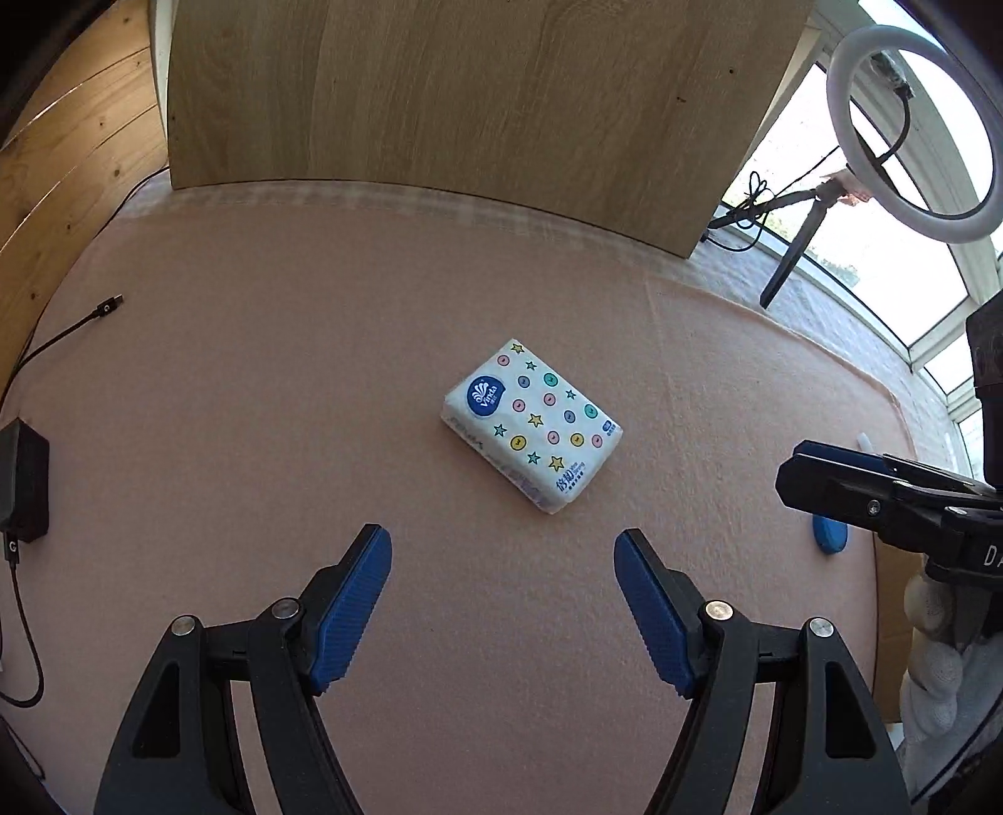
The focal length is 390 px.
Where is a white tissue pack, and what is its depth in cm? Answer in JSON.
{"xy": [517, 411], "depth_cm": 17.6}
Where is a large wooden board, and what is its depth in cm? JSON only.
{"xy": [614, 114], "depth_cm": 23.3}
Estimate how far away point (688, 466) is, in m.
0.223
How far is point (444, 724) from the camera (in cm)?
13.3
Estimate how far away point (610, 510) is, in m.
0.197
